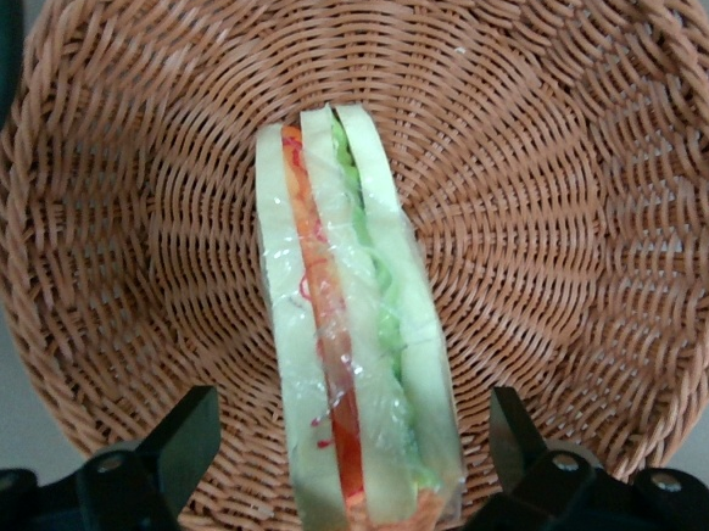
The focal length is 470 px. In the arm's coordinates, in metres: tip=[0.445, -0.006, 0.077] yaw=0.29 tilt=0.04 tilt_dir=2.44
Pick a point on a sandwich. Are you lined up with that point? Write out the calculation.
Sandwich: pixel (353, 336)
Going straight down, the gripper lands at: (358, 396)
Gap right in the picture ≈ 0.003 m
Gap up in the picture ≈ 0.030 m
Picture right, in the arm's axes = (cos(yaw), sin(yaw)) = (cos(0.29), sin(0.29)) = (0.958, 0.286)
Picture up, in the arm's axes = (-sin(yaw), cos(yaw)) = (-0.286, 0.958)
Move = gap right * picture right + gap up * picture up = 0.003 * (0.958, 0.286) + 0.030 * (-0.286, 0.958) = (-0.006, 0.030) m
Goal = tip + move = (0.445, -0.006) + (-0.006, 0.030) = (0.439, 0.024) m
Length of the move = sqrt((-0.006)^2 + 0.030^2) = 0.031 m
Lined up (within 0.02 m)? 0.031 >= 0.02, so no
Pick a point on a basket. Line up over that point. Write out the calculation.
Basket: pixel (585, 190)
Going straight down, the gripper lands at: (358, 396)
Gap right in the picture ≈ 0.100 m
Gap up in the picture ≈ 0.068 m
Picture right, in the arm's axes = (cos(yaw), sin(yaw)) = (cos(0.29), sin(0.29)) = (0.958, 0.286)
Picture up, in the arm's axes = (-sin(yaw), cos(yaw)) = (-0.286, 0.958)
Move = gap right * picture right + gap up * picture up = 0.100 * (0.958, 0.286) + 0.068 * (-0.286, 0.958) = (0.076, 0.094) m
Goal = tip + move = (0.445, -0.006) + (0.076, 0.094) = (0.521, 0.088) m
Length of the move = sqrt(0.076^2 + 0.094^2) = 0.121 m
Lined up before moving (within 0.02 m)? 0.121 >= 0.02, so no
